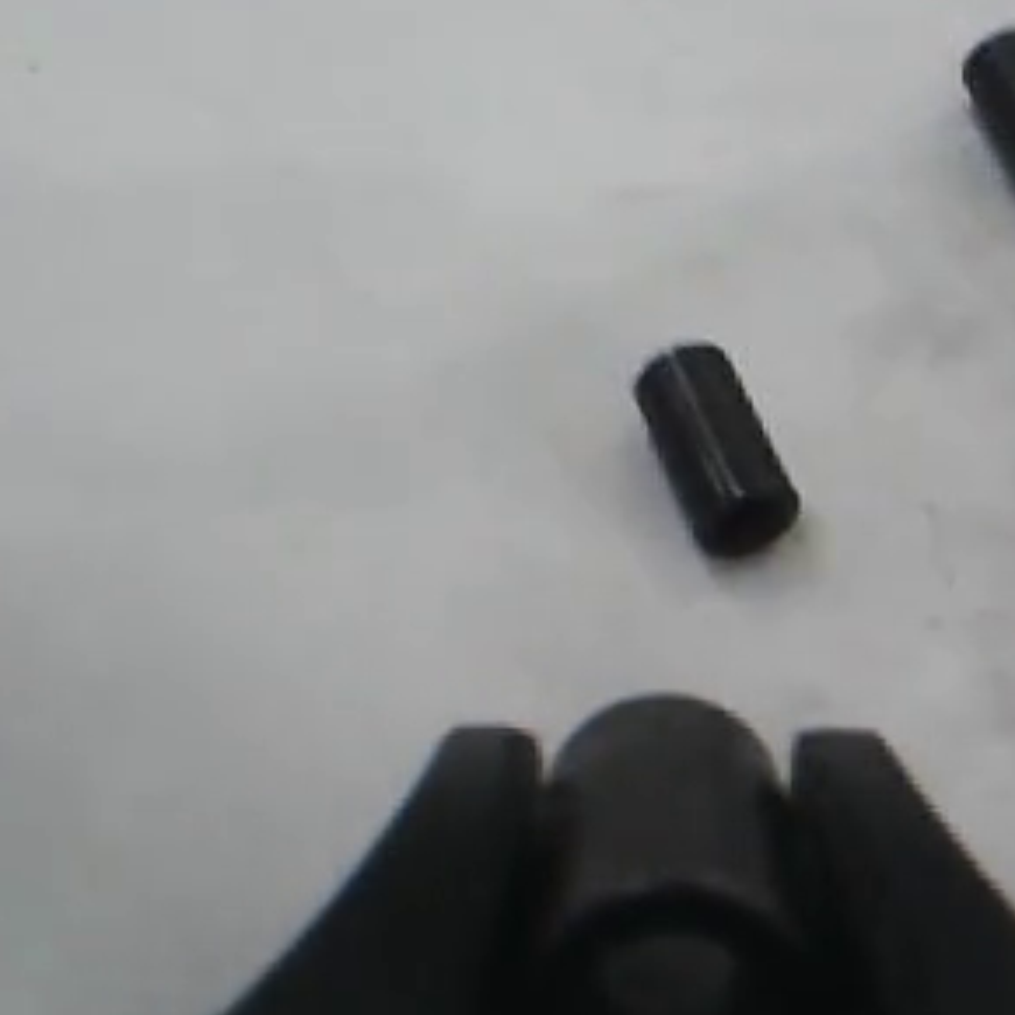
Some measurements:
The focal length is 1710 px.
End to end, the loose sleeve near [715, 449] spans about 3.9 cm.
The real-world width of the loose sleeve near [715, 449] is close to 1.8 cm.
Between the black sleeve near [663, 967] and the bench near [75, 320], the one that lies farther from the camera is the bench.
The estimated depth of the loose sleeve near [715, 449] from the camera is 27.8 cm.
